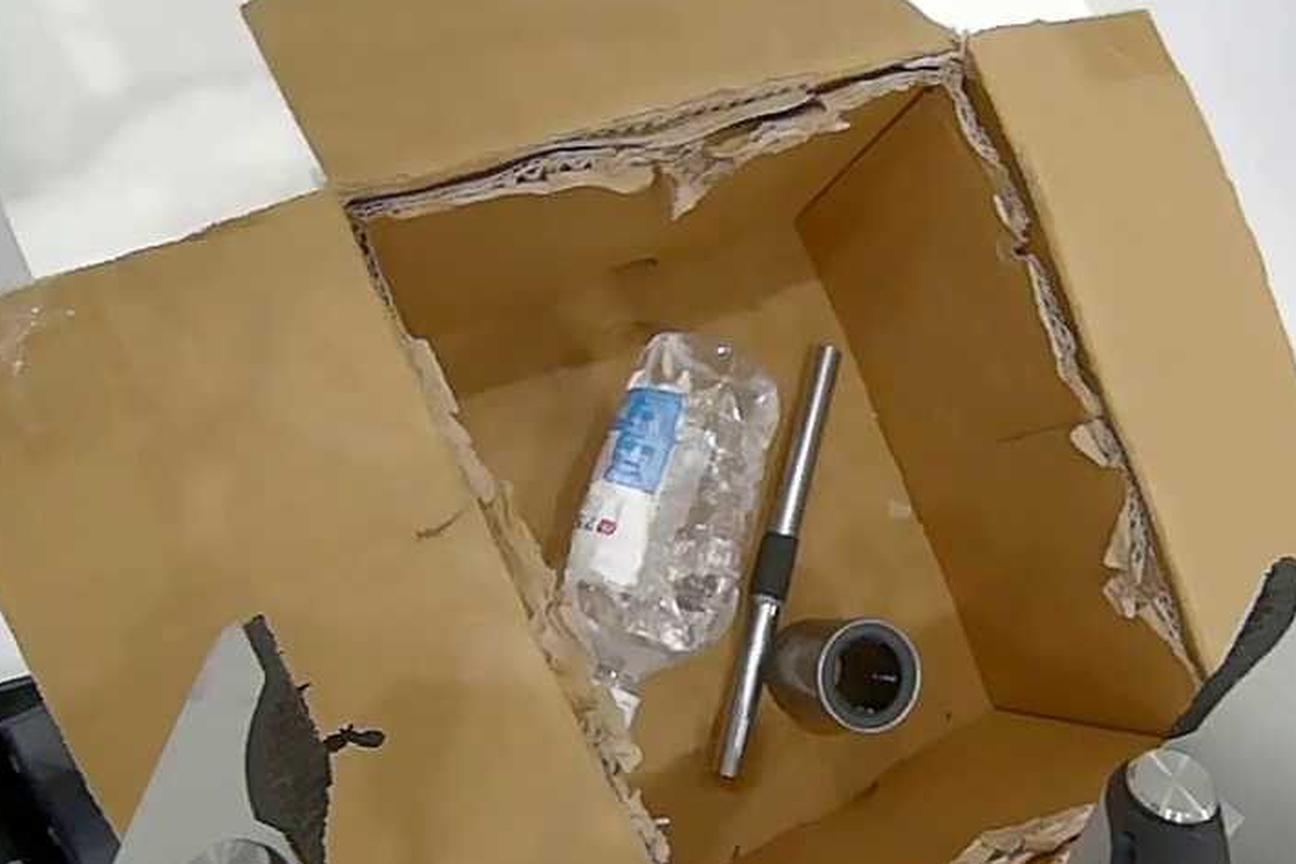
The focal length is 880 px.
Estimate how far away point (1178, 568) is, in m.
0.340
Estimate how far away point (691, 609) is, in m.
0.399
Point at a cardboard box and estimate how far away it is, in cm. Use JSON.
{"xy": [924, 225], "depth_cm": 37.9}
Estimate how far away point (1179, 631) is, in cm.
35.1
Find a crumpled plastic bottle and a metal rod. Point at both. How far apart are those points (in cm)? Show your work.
Crumpled plastic bottle: at (668, 495), depth ≈ 38.5 cm
Metal rod: at (781, 517), depth ≈ 44.6 cm
Difference across the image ≈ 5.0 cm
Depth difference = 44.6 - 38.5 = 6.1 cm
Total distance = √(difference across the image² + depth difference²) = √(5.0² + 6.1²) = 7.9 cm
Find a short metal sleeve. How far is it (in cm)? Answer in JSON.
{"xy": [845, 674], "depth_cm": 43.4}
